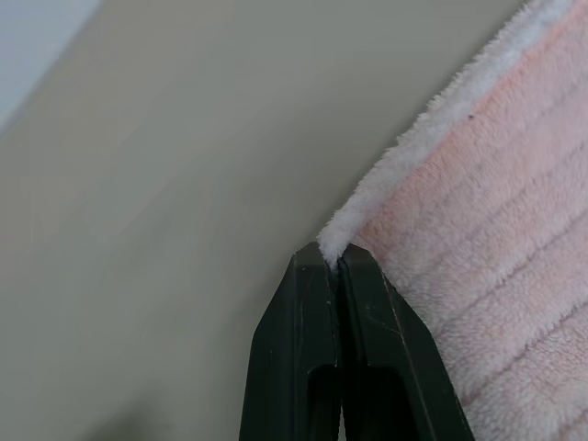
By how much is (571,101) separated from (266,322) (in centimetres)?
8.7

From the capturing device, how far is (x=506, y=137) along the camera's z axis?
0.087 m

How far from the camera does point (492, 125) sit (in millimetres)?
87

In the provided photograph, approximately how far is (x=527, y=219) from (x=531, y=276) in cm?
1.3

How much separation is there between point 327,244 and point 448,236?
3.0 centimetres

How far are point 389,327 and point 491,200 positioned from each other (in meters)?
0.044

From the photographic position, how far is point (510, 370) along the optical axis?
0.075m

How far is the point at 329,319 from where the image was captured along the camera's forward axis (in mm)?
64

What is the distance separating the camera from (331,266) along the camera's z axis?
7.9cm

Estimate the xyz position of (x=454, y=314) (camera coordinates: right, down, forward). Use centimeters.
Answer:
(3.6, 2.1, 8.1)

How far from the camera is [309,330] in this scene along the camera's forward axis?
0.062 meters

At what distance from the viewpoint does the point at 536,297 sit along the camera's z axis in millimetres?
77

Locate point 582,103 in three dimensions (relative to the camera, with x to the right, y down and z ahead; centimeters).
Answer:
(6.8, -2.8, 8.4)

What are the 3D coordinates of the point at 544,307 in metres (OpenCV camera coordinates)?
(0.053, 0.018, 0.076)

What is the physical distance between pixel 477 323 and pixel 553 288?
0.057 feet

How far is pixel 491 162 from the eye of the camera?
8.7cm

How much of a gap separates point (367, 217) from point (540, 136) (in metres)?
0.045

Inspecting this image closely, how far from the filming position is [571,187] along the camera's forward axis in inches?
3.20
